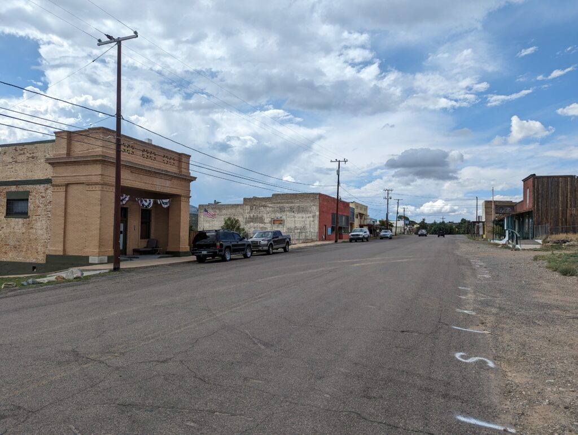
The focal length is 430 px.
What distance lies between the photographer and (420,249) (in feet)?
109

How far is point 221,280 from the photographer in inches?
565

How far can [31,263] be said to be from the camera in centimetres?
2342

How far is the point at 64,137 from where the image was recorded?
2259cm

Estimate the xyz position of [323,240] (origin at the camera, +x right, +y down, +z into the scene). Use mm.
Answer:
(4905, 3270, 61062)

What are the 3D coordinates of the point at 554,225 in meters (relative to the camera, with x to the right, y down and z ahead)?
(23.88, 0.76, 38.94)

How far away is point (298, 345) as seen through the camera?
21.2 feet

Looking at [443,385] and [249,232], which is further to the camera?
[249,232]

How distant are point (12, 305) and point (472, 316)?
10.8m

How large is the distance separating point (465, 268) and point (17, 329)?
1669cm

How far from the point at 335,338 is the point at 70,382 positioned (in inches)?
149

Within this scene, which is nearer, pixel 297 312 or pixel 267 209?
pixel 297 312

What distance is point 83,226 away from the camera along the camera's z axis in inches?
868

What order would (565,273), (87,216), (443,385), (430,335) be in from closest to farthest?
(443,385) < (430,335) < (565,273) < (87,216)

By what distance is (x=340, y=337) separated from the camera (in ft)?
22.7

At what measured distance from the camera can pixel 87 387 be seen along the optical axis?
15.7ft

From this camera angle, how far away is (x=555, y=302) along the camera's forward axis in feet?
34.4

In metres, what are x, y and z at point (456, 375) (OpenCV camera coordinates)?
(2.05, 1.93, 5.29)

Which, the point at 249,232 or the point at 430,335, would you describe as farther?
the point at 249,232

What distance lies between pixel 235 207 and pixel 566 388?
62.3 meters

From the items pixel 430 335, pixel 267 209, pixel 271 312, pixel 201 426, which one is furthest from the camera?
pixel 267 209

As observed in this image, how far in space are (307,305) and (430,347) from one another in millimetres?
3573

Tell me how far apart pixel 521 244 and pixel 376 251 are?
604 inches
